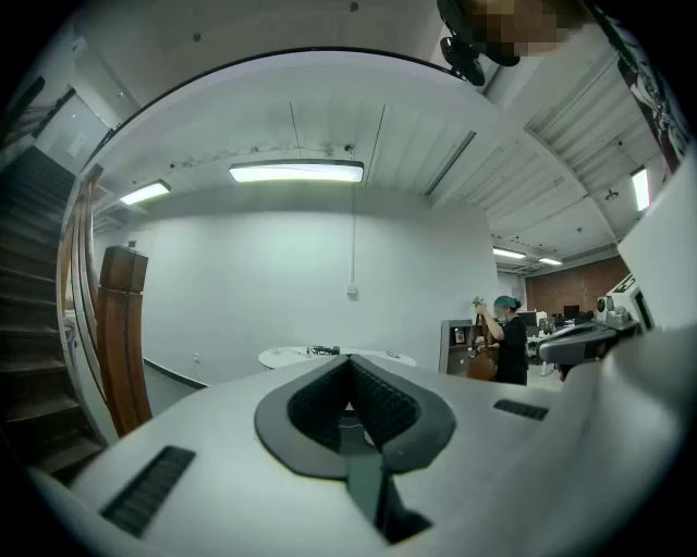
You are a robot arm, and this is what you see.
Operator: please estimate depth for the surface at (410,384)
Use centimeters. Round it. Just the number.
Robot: 7
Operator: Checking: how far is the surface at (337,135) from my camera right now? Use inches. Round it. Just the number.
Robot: 47
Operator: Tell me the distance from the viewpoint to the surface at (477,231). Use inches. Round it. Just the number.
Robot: 72
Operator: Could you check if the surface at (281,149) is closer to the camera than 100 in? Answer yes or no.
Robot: yes
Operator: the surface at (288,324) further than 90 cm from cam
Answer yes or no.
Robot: yes
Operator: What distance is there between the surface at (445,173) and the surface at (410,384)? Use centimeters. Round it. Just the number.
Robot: 216
